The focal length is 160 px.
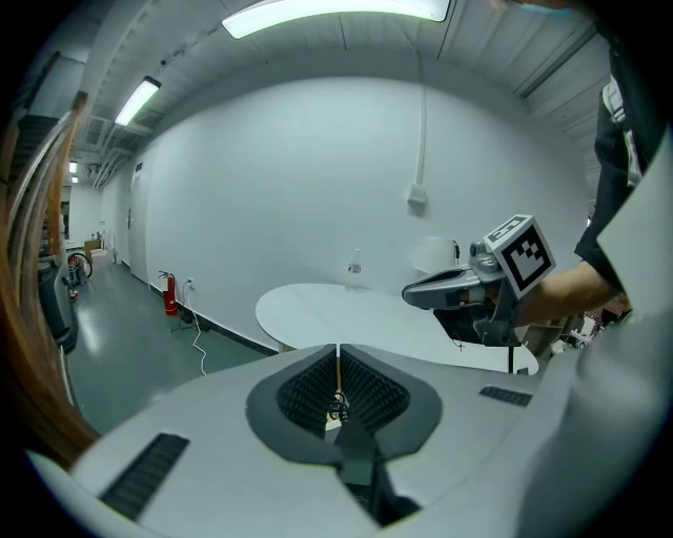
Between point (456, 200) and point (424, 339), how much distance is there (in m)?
0.776

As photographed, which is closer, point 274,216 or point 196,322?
point 274,216

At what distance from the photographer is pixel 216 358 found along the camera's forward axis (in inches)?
36.93

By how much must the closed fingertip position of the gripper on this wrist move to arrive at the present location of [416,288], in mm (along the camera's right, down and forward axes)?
(101, -27, 90)

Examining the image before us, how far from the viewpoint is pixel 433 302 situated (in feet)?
0.593

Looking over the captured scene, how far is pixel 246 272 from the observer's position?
3.354 ft

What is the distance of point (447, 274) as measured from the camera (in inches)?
8.27

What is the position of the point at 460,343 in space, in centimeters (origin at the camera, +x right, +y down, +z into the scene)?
(44.9, 27.1, 46.1)

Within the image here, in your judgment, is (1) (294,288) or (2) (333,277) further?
(2) (333,277)

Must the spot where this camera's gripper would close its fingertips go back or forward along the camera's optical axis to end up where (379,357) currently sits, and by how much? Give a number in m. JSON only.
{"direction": "back", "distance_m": 0.026}

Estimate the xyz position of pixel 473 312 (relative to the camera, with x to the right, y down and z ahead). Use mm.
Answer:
(175, 56, 161)

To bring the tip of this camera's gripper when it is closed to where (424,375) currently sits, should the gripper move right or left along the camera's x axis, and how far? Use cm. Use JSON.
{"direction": "right", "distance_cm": 3.4}

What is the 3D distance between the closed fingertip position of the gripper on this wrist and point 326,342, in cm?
33.7

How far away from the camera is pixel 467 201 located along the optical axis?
713 millimetres

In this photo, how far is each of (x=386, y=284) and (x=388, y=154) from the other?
0.733m

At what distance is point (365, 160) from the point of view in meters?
0.772

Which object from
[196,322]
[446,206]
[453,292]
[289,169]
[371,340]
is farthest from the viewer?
[196,322]

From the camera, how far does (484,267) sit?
0.496 feet

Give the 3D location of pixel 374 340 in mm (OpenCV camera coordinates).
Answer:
(115, 219, 448)

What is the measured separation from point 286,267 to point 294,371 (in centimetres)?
93.7

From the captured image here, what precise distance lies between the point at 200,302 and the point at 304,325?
1380 mm

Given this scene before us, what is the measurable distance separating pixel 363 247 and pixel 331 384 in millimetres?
806

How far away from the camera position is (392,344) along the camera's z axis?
0.441 meters

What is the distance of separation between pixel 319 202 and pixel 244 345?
1263mm

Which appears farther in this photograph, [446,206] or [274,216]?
[274,216]

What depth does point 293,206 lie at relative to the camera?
886mm

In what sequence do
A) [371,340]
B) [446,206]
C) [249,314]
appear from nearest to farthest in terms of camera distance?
[371,340], [446,206], [249,314]
